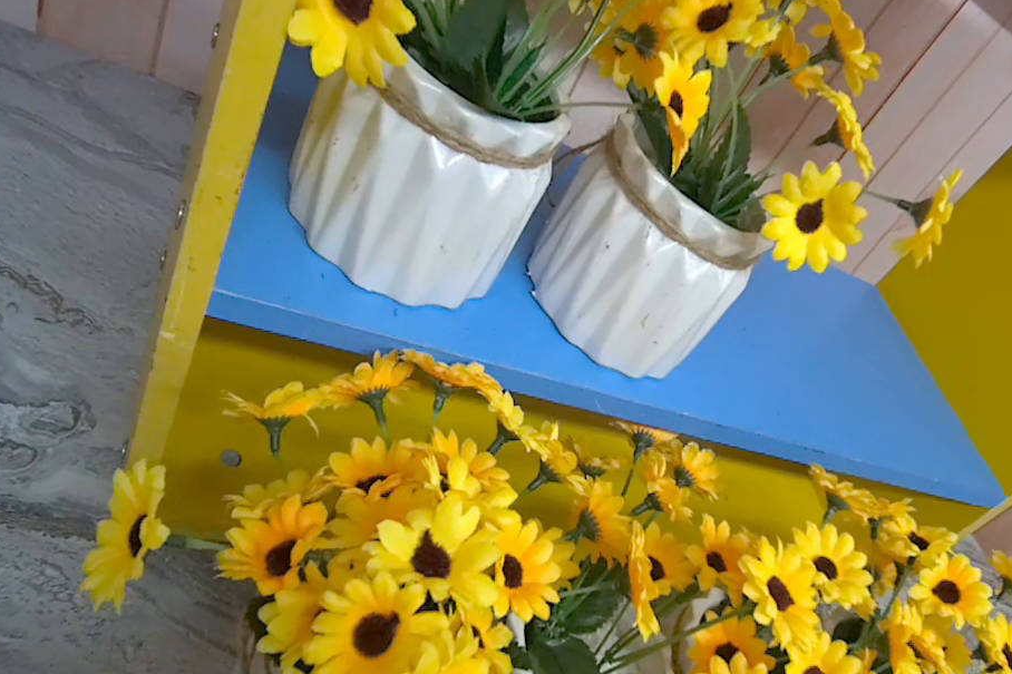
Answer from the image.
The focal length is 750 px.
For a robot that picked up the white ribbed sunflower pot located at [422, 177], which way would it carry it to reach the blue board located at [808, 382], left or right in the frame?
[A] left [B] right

B

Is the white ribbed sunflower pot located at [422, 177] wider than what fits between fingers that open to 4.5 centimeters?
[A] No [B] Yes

B

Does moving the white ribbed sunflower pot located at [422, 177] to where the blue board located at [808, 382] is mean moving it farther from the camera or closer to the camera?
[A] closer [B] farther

B

